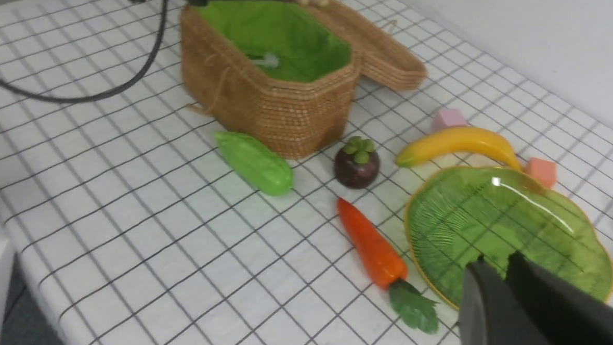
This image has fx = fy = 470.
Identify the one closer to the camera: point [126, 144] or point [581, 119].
point [126, 144]
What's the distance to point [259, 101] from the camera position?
59.2 cm
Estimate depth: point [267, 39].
76.8 cm
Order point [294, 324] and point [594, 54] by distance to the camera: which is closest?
point [294, 324]
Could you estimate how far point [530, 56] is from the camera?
85.0 cm
